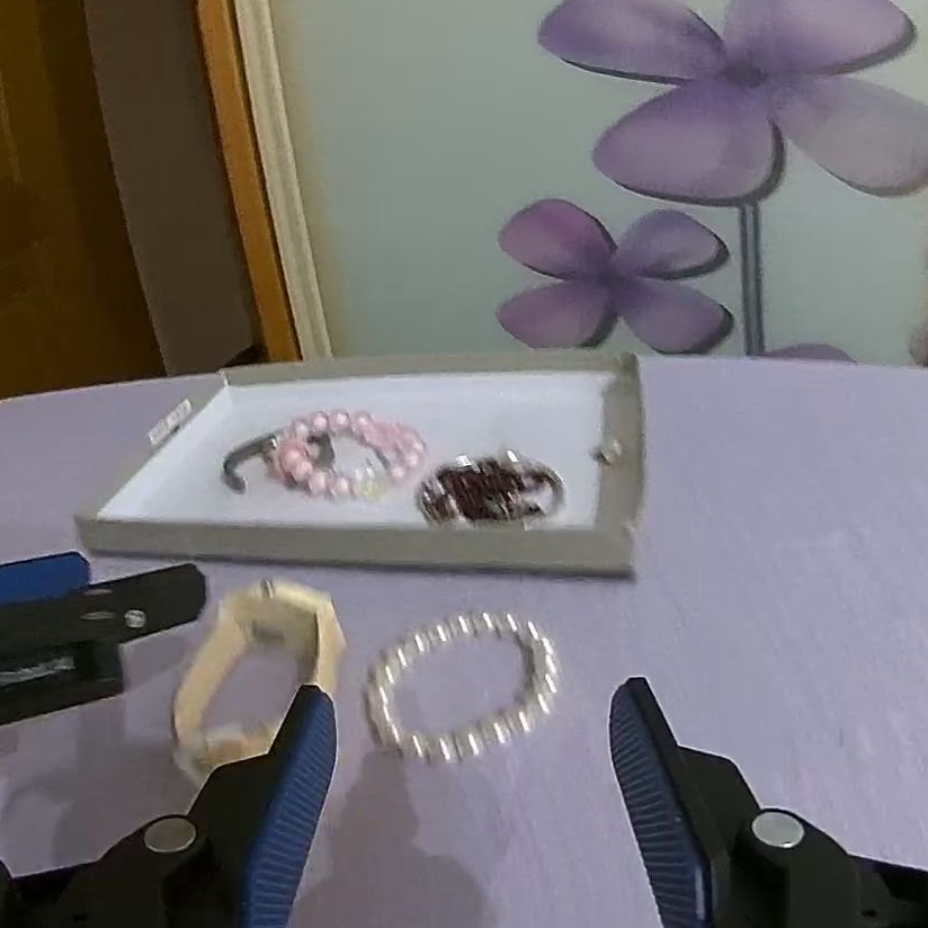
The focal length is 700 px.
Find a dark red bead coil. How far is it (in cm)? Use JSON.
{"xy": [493, 491], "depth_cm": 34.0}
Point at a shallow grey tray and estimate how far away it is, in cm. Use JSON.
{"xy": [364, 544], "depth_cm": 30.1}
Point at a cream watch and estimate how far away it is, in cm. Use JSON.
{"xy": [251, 683], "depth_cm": 26.1}
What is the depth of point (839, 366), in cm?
43.7
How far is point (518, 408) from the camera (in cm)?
42.5
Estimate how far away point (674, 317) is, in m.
0.777
